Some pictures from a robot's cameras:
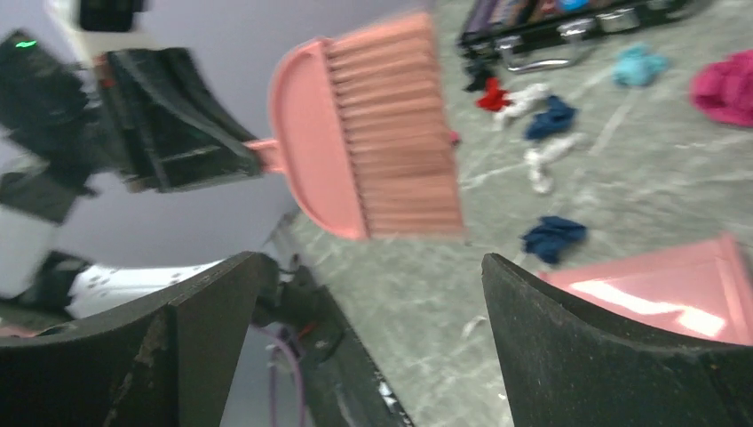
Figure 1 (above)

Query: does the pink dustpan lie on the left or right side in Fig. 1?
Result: Right.
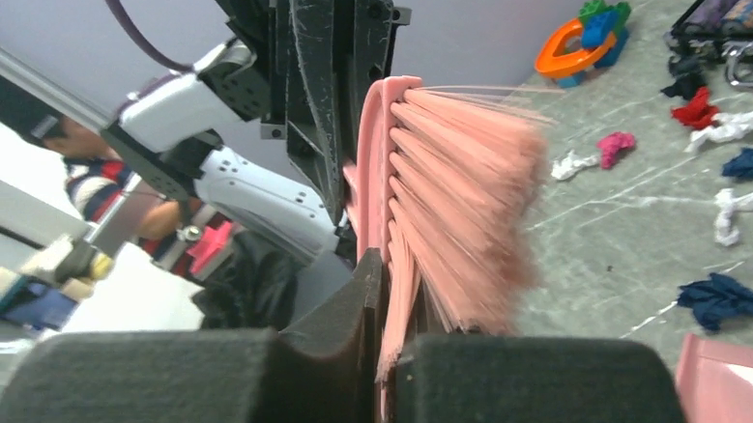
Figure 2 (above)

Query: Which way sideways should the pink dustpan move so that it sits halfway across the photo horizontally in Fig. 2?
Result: Left.
